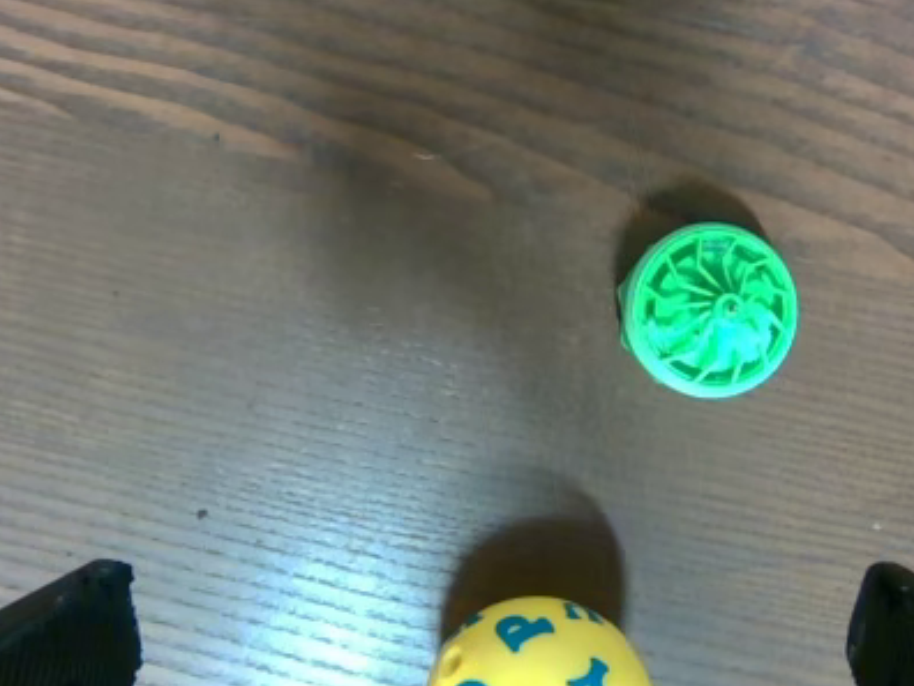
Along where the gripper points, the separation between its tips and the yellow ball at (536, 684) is 6 centimeters.
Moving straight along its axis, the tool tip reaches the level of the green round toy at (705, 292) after 13 centimeters.
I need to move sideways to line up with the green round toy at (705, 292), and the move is 7 centimeters right.
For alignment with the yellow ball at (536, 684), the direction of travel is right.
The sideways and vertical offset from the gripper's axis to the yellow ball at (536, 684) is 1 centimeter right and 9 centimeters down.
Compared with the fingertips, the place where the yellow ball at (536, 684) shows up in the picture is lower.
